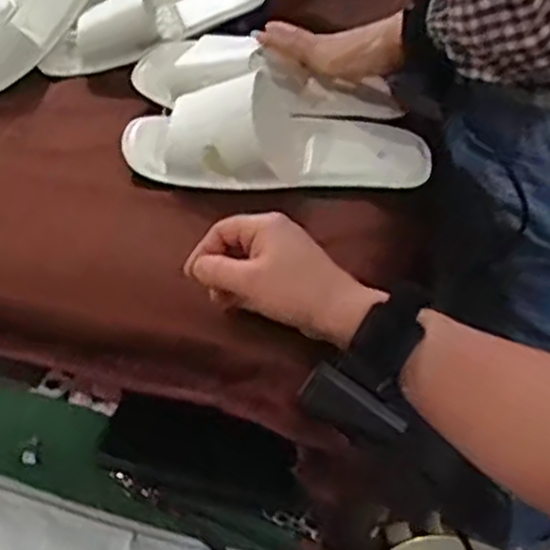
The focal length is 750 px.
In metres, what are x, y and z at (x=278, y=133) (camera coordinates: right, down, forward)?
(0.002, -0.125, 0.685)

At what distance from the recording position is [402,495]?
1194mm

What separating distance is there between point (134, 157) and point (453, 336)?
35.2 cm

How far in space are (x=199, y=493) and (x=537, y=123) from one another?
0.421m

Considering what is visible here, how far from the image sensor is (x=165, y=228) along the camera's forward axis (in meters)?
0.629

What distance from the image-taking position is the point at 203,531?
21.03 inches

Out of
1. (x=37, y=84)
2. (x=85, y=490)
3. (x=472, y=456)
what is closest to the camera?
(x=472, y=456)

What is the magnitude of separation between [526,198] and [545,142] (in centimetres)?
5.3

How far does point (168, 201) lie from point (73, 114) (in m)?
0.189

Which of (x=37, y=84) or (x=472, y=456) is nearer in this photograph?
(x=472, y=456)

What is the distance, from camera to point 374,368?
501 millimetres

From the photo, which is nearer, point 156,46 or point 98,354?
point 98,354

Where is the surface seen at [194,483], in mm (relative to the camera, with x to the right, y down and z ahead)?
(-61, 159, 566)

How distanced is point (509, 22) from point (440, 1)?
0.069 meters

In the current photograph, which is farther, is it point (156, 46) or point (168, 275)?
point (156, 46)

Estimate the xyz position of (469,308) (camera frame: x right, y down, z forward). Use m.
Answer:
(0.200, 0.035, 0.810)

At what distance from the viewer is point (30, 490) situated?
1.833 ft

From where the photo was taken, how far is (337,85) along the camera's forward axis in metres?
0.753

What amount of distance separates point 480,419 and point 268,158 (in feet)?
0.966

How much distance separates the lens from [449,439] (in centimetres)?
48.4

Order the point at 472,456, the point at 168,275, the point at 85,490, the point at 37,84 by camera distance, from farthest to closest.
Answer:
the point at 37,84 → the point at 168,275 → the point at 85,490 → the point at 472,456

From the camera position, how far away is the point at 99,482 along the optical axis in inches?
22.07

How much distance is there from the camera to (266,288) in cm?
51.0
